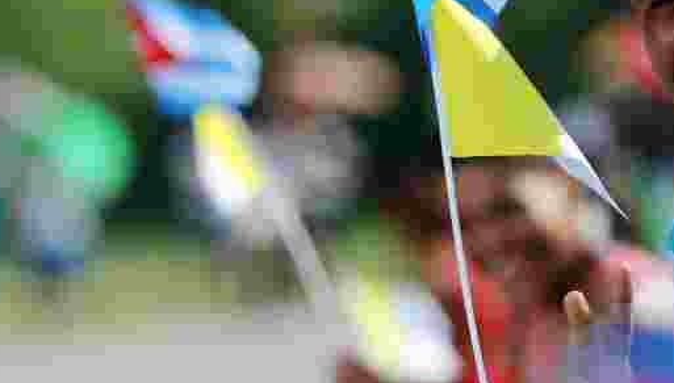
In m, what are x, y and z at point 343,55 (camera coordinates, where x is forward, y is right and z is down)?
(19.87, 0.02, -0.47)

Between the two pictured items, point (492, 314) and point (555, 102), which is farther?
point (555, 102)

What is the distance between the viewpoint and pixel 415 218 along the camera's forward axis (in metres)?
10.7

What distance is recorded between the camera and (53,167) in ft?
136

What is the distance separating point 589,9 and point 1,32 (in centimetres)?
805

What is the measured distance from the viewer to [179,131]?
198 ft

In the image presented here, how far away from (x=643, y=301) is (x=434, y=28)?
1.44 feet

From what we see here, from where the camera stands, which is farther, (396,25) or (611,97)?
(396,25)

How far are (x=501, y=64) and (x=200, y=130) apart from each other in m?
4.87

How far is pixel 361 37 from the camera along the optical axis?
213 ft

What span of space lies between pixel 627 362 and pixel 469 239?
7.17 ft

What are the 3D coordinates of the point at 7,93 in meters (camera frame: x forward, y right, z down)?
(43.99, -2.50, -0.74)

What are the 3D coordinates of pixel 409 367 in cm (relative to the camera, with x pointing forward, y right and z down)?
(927, 12, 28)

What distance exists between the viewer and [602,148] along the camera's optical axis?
22.3 meters

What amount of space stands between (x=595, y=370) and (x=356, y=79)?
13.0 meters

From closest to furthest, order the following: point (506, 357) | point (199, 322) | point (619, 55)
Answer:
point (506, 357) → point (619, 55) → point (199, 322)

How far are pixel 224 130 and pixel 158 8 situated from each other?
116 cm

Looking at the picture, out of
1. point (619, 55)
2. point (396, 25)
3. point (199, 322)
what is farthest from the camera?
point (396, 25)

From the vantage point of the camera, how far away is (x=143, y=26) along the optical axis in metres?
12.2

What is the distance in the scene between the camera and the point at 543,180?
25.8ft

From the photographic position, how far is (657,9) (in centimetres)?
617

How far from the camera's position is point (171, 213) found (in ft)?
224

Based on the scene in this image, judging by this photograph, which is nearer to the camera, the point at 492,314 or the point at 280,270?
the point at 492,314
